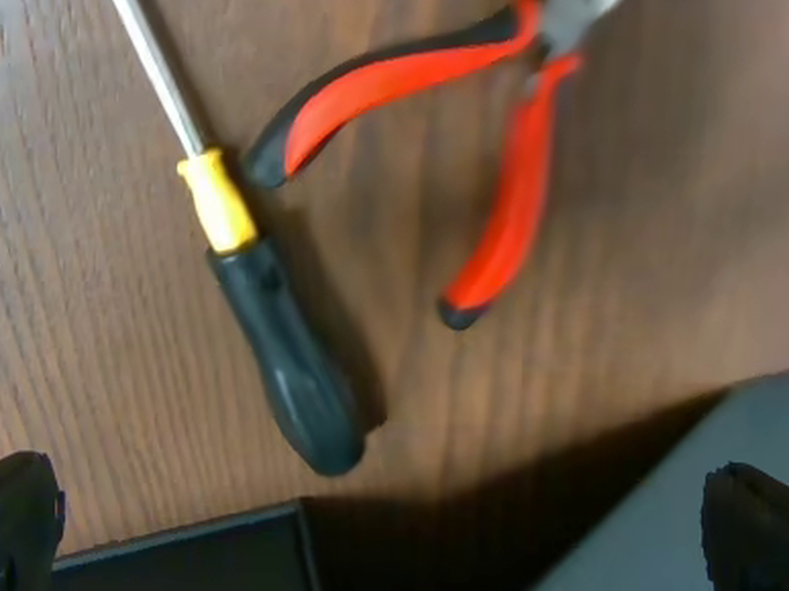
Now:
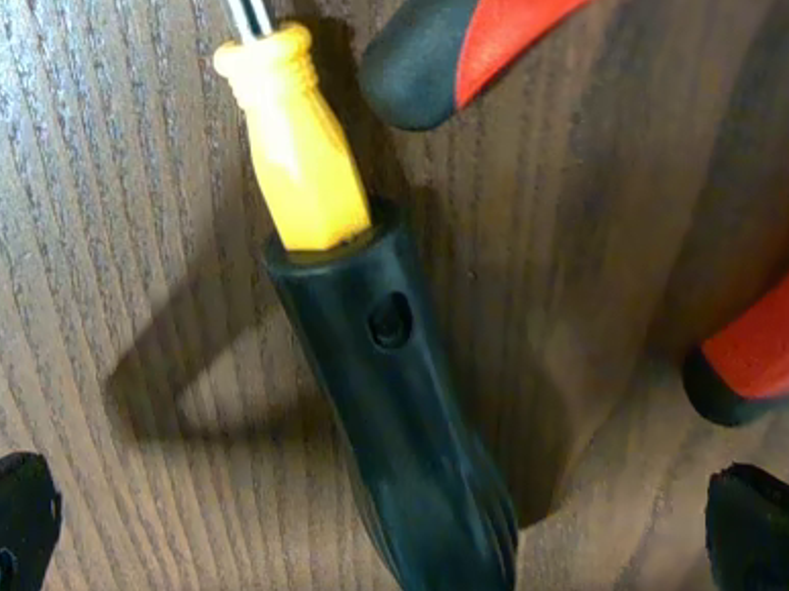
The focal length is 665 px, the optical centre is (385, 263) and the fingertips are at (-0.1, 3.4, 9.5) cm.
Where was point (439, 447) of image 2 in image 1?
[305, 352]
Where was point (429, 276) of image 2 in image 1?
[292, 267]
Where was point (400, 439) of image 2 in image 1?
[281, 346]
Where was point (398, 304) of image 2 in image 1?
[273, 273]
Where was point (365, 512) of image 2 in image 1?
[273, 405]
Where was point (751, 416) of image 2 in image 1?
[472, 320]
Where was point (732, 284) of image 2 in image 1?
[451, 256]
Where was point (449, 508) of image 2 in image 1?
[313, 382]
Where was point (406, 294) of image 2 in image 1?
[277, 267]
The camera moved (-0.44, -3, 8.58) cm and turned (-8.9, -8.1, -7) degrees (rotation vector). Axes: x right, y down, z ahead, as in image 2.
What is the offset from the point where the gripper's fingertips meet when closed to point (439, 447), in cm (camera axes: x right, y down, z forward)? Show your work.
Match in image 1: (305, 352)
Lens distortion: small
With the camera's turn undone = (305, 352) rotated by (8.9, 8.1, 7) degrees = (396, 243)
Disparity in y = 243 − 447 = -204 px
Pixels from centre = 243 − 263 = -20 px
Depth = (focal length × move down − pixels from centre × move ahead) / disparity = (665 × (-3) − (-20) × 8.58) / (-204) = (-1995 − (-171.6)) / (-204) = -1823.4 / (-204) = 8.9 cm
Right of the camera = (x − centre x) × depth / focal length = (439 − 385) × 8.9 / 665 = 0.7 cm
Down from the camera = (y − centre y) × depth / focal length = (447 − 263) × 8.9 / 665 = 2.5 cm
From the fingertips = (right, down, depth) − fingertips = (0.7, 2.5, 8.9) − (-0.1, 3.4, 9.5) = (0.8, -0.9, -0.6) cm
Would the fingertips close on that exact spot? maybe
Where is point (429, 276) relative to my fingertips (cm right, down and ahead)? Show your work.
Match in image 1: (292, 267)
Lens distortion: small
With the camera's turn undone = (292, 267) rotated by (8.9, 8.1, 7) degrees = (393, 158)
Disparity in y = 158 − 276 = -118 px
Pixels from centre = 158 − 263 = -105 px
Depth = (focal length × move down − pixels from centre × move ahead) / disparity = (665 × (-3) − (-105) × 8.58) / (-118) = (-1995 − (-900.9)) / (-118) = -1094.1 / (-118) = 9.3 cm
Right of the camera = (x − centre x) × depth / focal length = (429 − 385) × 9.3 / 665 = 0.6 cm
Down from the camera = (y − centre y) × depth / focal length = (276 − 263) × 9.3 / 665 = 0.2 cm
From the fingertips = (right, down, depth) − fingertips = (0.6, 0.2, 9.3) − (-0.1, 3.4, 9.5) = (0.7, -3.2, -0.2) cm
Would the fingertips close on that exact spot? no
